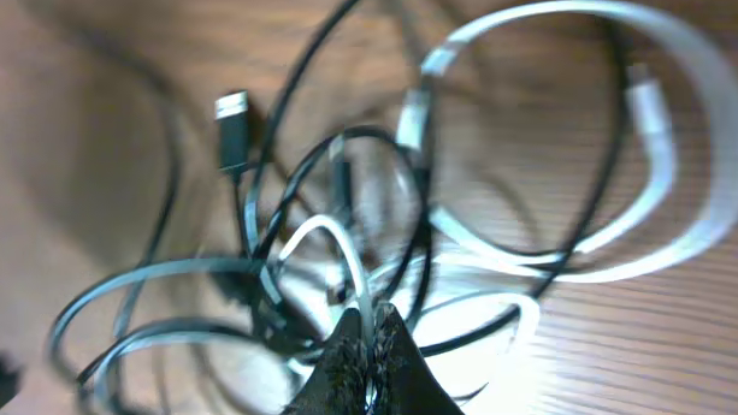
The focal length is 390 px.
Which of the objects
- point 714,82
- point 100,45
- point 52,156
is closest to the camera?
point 714,82

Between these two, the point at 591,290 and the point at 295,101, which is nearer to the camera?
the point at 591,290

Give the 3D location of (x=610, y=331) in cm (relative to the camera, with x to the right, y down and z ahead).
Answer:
(9.6, 4.9, 15.6)

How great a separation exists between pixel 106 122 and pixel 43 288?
122 millimetres

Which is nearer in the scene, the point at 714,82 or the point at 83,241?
the point at 714,82

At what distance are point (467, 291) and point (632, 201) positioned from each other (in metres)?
0.072

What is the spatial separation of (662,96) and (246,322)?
0.207m

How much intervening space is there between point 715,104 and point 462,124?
0.279 ft

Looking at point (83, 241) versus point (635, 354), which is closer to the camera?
point (635, 354)

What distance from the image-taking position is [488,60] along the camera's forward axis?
0.154m

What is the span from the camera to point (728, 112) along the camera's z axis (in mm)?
136

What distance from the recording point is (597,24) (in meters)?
0.142

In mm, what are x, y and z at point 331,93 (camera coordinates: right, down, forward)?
(-17, -51, 173)

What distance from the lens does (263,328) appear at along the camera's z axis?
0.201 meters

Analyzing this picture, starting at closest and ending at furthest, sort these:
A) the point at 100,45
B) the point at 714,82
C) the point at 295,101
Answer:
the point at 714,82
the point at 295,101
the point at 100,45

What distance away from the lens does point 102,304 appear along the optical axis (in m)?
0.231

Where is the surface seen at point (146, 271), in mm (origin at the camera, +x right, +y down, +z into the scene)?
(-126, 36, 218)

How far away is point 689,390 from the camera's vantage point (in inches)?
5.94

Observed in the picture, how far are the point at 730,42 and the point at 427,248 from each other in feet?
0.415

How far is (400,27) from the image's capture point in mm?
161

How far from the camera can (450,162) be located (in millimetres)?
164

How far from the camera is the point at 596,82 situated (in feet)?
0.476

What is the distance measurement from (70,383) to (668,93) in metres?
0.358
